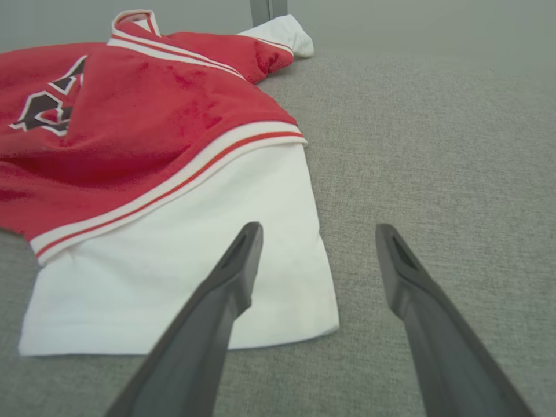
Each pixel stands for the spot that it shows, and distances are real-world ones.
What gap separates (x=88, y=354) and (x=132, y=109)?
139 mm

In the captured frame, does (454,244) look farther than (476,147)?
No

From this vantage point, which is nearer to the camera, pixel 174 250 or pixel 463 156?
pixel 174 250

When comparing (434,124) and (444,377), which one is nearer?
(444,377)

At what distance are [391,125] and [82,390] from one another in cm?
23.0

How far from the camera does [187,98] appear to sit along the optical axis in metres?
0.19

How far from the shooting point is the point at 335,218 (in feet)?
0.51

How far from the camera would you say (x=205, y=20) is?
0.64 m

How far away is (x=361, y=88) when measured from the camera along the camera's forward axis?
247 mm

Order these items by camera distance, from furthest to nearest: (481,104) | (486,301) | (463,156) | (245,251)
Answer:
(481,104) → (463,156) → (486,301) → (245,251)

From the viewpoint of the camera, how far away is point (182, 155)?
0.18m

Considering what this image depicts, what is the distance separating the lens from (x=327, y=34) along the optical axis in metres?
0.60

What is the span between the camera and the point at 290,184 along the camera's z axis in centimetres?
16.9

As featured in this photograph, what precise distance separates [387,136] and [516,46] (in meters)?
0.58

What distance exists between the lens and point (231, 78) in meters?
0.20

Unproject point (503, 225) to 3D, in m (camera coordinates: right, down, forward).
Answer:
(0.123, 0.009, 0.144)

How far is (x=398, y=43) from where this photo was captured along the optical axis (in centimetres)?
57.0

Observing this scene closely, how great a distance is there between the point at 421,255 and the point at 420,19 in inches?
23.47

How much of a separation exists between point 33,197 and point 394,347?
211 millimetres

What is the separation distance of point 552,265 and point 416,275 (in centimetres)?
11.0

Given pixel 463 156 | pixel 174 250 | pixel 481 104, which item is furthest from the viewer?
pixel 481 104

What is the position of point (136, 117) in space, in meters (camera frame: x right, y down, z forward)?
(-0.087, -0.057, 0.185)

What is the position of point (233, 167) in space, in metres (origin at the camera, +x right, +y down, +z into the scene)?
(-0.026, -0.024, 0.171)
